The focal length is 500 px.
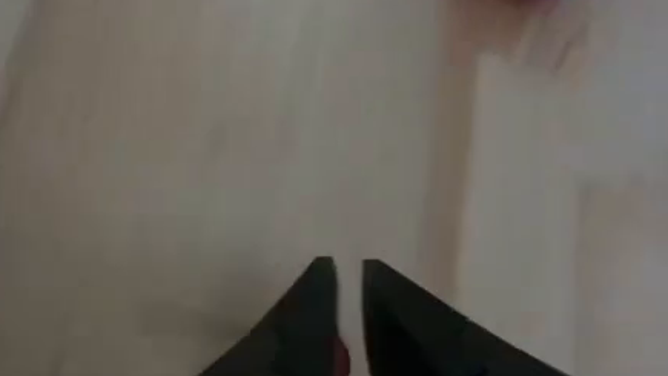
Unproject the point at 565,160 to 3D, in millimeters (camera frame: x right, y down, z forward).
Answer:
(80, -10, 178)

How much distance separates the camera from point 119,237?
4.93 inches

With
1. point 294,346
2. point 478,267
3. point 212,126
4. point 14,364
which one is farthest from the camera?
point 478,267

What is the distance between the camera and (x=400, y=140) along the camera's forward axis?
157mm

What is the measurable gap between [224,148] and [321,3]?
0.185 ft

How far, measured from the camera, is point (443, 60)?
16.8cm

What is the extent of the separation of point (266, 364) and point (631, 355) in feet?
0.528

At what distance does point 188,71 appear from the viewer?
0.139m

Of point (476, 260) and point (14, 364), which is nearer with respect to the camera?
point (14, 364)

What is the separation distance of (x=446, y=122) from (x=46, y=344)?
0.131m

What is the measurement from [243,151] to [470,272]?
3.13 inches

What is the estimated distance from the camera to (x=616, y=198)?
0.599ft

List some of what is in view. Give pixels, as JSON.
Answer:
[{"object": "thin slit", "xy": [343, 270]}]

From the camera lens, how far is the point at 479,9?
0.177 metres

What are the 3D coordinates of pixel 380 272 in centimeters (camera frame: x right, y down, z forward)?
(0.9, 1.7, 9.8)

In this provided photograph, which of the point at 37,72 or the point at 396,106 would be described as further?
the point at 396,106

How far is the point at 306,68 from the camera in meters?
0.151

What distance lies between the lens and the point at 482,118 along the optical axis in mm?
169
